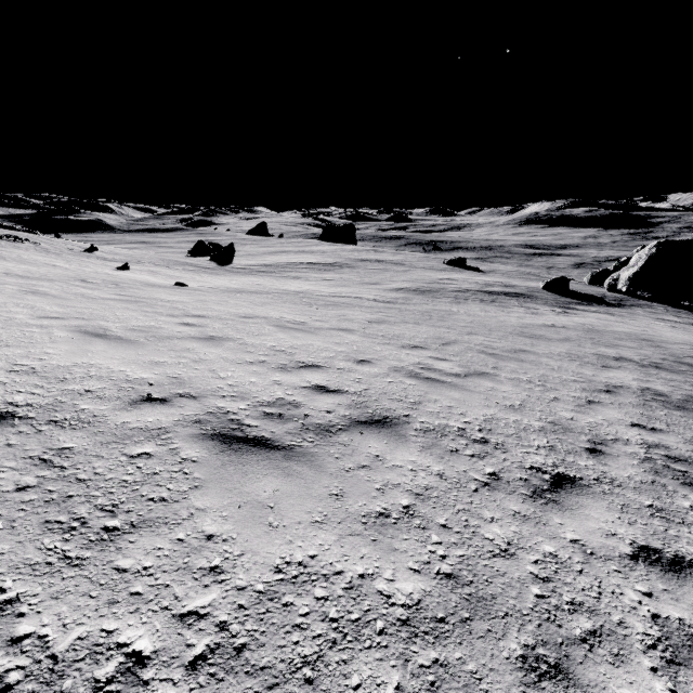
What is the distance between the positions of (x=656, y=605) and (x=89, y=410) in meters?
5.23

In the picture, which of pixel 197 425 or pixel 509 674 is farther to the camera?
pixel 197 425

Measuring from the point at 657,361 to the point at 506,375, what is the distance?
7.71 meters

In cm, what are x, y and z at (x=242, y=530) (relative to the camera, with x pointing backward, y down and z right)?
(-252, 134, -76)

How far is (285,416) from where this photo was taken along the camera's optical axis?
172 inches

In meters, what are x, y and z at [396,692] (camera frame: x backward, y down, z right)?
(-1.75, 1.75, 0.26)

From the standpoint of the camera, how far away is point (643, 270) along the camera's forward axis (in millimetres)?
31656

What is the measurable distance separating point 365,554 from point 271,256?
5139 centimetres

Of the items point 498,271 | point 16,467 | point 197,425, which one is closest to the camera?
point 16,467

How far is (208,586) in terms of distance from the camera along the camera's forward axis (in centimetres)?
208

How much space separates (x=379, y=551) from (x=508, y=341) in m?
11.2

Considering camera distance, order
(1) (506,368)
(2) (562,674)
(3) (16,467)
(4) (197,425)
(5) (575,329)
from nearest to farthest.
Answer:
(2) (562,674) → (3) (16,467) → (4) (197,425) → (1) (506,368) → (5) (575,329)

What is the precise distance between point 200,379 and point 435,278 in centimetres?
2961

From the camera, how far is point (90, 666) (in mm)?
1612

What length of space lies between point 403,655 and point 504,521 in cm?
169

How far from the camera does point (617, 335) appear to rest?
15484mm

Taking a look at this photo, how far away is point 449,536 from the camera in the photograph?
2.88 meters

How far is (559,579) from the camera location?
2.66 meters

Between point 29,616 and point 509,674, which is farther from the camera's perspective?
point 509,674

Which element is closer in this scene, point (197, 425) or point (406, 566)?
point (406, 566)

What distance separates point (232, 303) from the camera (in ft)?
39.8

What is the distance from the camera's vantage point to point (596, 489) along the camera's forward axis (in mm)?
3967

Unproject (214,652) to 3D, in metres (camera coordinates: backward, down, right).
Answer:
(-1.76, 1.56, -0.67)
